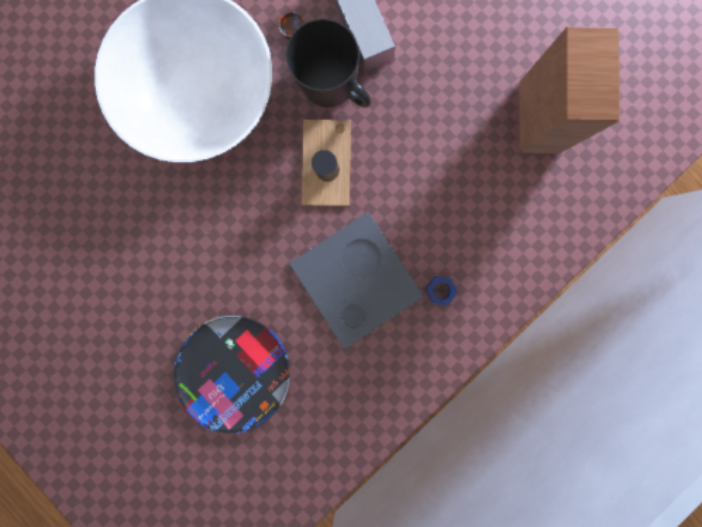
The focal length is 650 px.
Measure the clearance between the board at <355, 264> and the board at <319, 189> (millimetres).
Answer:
18 millimeters
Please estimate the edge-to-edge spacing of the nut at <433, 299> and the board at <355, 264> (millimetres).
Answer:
6 millimeters
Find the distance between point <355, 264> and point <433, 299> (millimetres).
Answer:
101 millimeters
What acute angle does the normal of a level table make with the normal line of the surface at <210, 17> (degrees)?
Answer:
58°
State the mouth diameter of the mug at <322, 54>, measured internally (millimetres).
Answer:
77 millimeters
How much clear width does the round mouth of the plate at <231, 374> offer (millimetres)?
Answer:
133 millimeters
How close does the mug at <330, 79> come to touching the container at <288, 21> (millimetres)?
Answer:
28 millimeters
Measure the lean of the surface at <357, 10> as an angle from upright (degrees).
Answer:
90°
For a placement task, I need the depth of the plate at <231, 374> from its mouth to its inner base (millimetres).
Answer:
9 millimeters
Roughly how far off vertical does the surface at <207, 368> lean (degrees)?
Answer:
90°
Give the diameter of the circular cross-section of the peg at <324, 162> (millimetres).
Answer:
29 millimeters
